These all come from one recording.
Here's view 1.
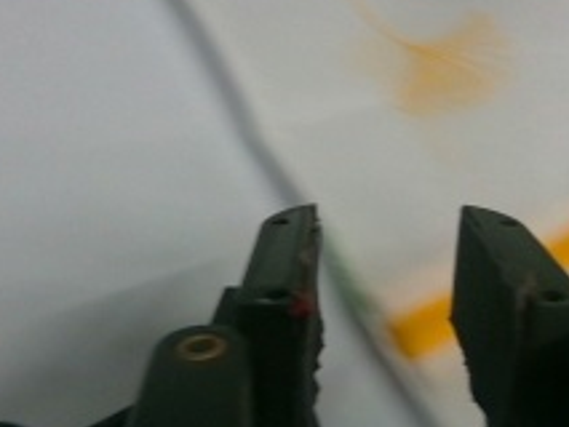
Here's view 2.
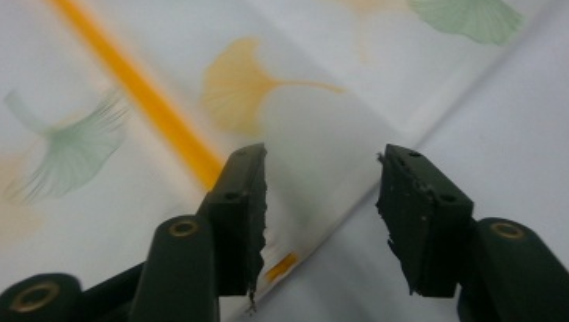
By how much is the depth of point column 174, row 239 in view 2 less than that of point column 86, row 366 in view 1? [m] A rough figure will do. 0.07 m
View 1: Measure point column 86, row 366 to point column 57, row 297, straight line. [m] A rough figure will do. 0.02 m
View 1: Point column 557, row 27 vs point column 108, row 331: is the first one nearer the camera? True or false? False
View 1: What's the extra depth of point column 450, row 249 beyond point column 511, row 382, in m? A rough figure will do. 0.11 m
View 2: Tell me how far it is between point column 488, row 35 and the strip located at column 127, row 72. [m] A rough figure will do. 0.19 m
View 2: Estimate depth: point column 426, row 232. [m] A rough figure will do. 0.07 m
